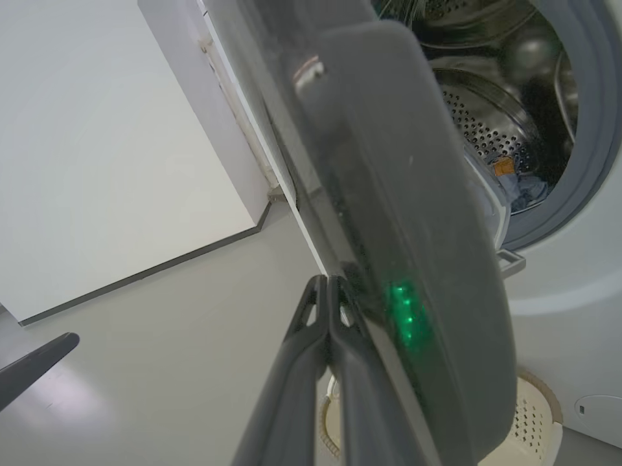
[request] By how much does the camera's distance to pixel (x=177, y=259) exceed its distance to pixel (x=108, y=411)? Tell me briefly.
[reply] by 32.7 in
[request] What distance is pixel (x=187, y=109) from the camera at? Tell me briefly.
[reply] Somewhere near 50.3 in.
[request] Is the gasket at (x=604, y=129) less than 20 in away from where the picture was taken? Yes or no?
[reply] Yes.
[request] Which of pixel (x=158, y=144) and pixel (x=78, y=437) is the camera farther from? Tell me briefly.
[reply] Pixel (x=158, y=144), by depth.
